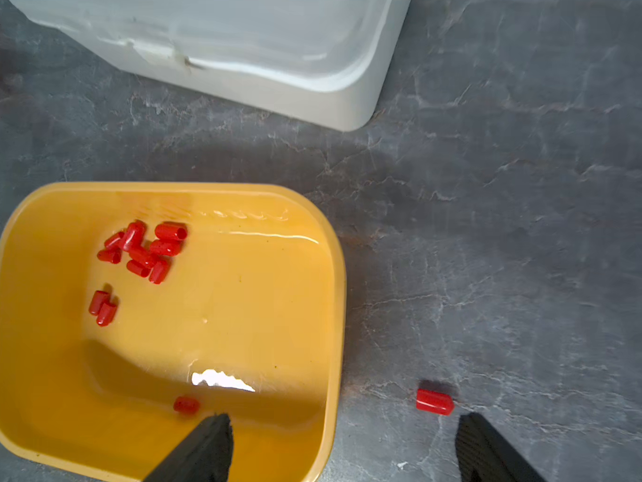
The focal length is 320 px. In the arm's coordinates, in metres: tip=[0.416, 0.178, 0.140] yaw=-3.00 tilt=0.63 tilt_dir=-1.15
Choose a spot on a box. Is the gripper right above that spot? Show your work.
Box: pixel (240, 304)
Spot straight below the gripper: (379, 364)
Offset right in the image ≈ -0.106 m
Offset up in the image ≈ 0.038 m
Image right, in the arm's axes = (cos(yaw), sin(yaw)) = (cos(-3.00), sin(-3.00)) = (-0.990, -0.141)
Image up, in the arm's axes = (-sin(yaw), cos(yaw)) = (0.141, -0.990)
Move = offset right * image right + offset up * image up = -0.106 * (-0.990, -0.141) + 0.038 * (0.141, -0.990) = (0.110, -0.023) m
New position = tip + move = (0.416, 0.178) + (0.110, -0.023) = (0.526, 0.155) m
Length of the move = sqrt(0.110^2 + (-0.023)^2) = 0.112 m
Lined up (within 0.02 m)? 0.112 >= 0.02, so no
